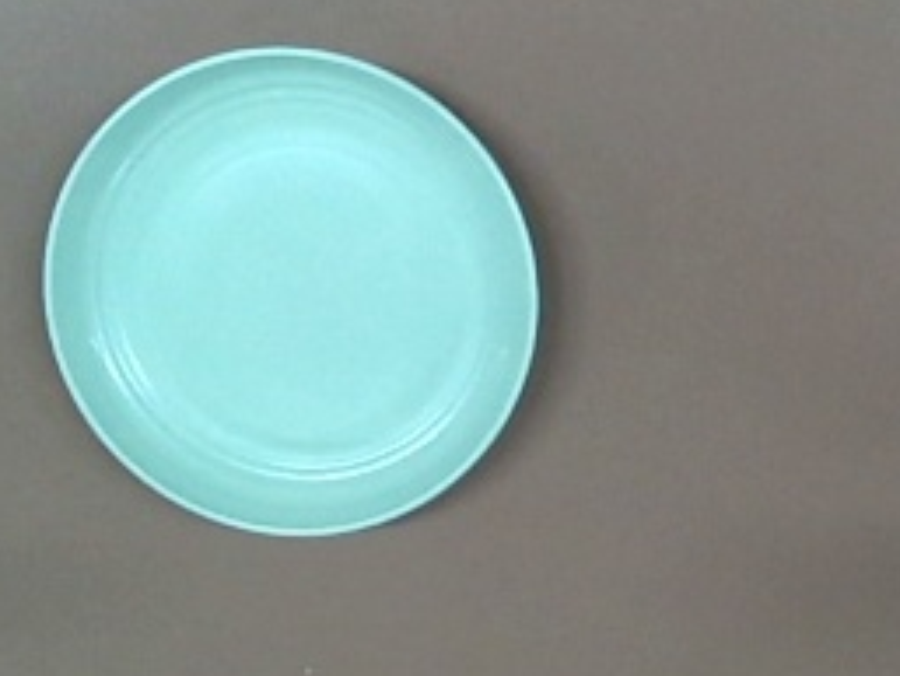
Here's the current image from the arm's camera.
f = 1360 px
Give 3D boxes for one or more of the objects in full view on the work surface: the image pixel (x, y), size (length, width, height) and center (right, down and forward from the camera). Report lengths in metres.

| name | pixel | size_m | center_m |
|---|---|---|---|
| turquoise plate | [288, 292] | [0.195, 0.194, 0.021] | [-0.063, -0.017, 0.568] |

